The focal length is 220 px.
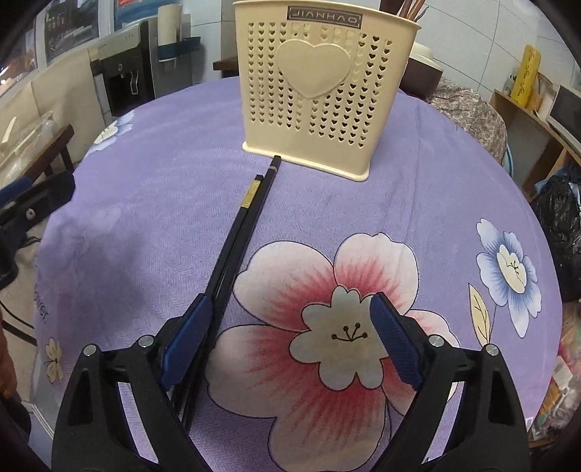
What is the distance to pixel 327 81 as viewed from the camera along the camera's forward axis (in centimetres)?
13.8

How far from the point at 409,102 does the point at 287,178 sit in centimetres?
42.5

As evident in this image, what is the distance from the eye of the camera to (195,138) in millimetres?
233

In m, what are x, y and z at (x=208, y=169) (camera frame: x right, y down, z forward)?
(-0.079, -0.063, 0.198)

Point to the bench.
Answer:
[53, 151]

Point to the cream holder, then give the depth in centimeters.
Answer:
[319,94], 14.9 centimeters

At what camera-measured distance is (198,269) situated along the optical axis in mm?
136

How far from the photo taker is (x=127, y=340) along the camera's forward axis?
10.0 cm

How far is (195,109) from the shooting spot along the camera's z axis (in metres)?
0.287

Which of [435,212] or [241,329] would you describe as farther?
[435,212]

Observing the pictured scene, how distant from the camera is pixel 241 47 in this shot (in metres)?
0.130

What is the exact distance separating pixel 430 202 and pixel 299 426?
223 millimetres

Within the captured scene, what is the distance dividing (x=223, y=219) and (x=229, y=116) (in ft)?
0.614

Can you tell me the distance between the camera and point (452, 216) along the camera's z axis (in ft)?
0.618

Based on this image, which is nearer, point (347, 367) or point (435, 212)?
point (347, 367)

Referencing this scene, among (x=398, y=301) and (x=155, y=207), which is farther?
(x=155, y=207)

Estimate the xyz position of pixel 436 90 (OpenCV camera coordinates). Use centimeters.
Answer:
(53.1, -52.4, 55.9)

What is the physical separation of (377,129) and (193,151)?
18.6 centimetres

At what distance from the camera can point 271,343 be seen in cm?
11.3
